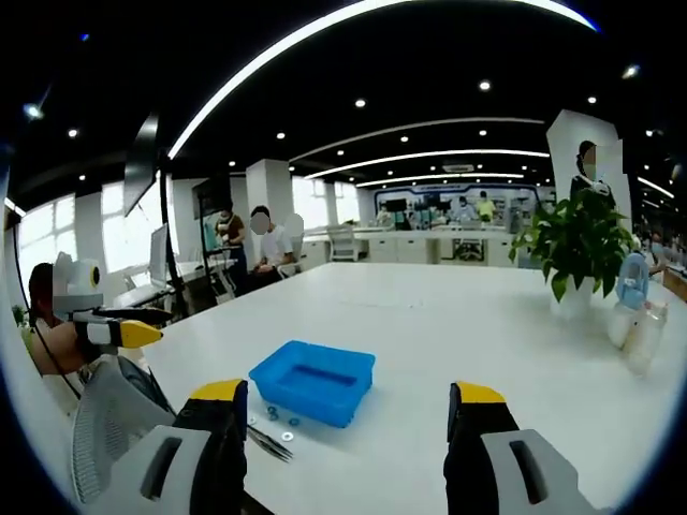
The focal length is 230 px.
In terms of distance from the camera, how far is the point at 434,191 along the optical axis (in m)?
5.04

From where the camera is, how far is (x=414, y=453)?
19.8 centimetres

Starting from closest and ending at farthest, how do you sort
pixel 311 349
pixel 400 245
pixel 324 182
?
pixel 311 349 < pixel 400 245 < pixel 324 182

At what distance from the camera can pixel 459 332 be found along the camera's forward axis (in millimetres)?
460

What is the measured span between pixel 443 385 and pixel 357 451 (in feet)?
0.57

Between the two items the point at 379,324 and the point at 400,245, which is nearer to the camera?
the point at 379,324

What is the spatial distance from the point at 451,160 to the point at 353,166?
2.41 m

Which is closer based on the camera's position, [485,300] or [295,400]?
[295,400]

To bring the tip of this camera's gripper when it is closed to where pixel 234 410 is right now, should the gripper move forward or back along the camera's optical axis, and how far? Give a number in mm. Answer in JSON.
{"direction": "back", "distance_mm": 25}

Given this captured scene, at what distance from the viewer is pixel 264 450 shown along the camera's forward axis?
0.695 ft

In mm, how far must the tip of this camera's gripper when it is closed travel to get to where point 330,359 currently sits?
261

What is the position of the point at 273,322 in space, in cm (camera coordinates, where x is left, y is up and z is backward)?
(21.1, -13.9, -61.7)

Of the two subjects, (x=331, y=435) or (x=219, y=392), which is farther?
(x=331, y=435)

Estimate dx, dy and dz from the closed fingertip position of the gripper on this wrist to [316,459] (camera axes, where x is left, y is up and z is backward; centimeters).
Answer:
(4.1, -16.1, -7.7)

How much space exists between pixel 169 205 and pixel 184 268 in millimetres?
2172

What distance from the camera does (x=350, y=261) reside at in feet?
10.49

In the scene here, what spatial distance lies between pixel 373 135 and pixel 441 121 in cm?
120.9

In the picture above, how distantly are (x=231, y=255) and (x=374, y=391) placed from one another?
247.7cm

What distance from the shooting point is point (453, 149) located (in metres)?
3.87

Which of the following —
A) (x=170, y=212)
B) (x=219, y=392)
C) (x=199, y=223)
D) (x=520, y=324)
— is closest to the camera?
(x=219, y=392)

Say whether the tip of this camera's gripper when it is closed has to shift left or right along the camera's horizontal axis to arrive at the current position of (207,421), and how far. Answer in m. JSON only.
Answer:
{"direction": "left", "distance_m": 0.076}

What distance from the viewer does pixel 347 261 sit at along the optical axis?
3.22 meters

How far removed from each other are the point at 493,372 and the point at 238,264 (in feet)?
8.64

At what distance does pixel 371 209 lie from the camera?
5.46 metres

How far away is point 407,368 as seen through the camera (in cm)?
36.9

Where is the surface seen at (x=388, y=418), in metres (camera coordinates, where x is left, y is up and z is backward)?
(-0.056, -0.199, -0.262)

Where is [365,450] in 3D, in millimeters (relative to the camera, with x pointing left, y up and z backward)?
(-23, -214, -214)
